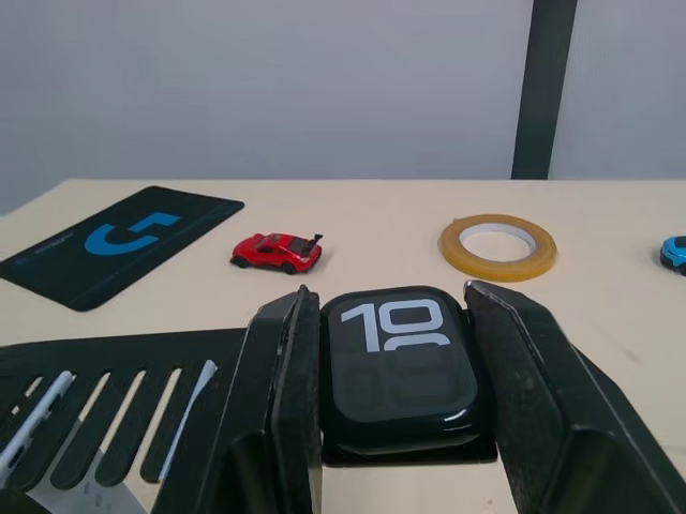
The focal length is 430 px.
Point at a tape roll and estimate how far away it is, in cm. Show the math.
Position in the image: (520, 270)
Opposite edges: (440, 247), (555, 247)
Size in the image = 555 - 440 = 115 px
Real size ≈ 11.4 cm
Depth = focal length * real size / size in the image = 430 * 11.4 / 115 = 42.6 cm
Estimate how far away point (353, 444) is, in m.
0.074
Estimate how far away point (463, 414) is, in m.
0.074
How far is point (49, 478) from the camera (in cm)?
9.5
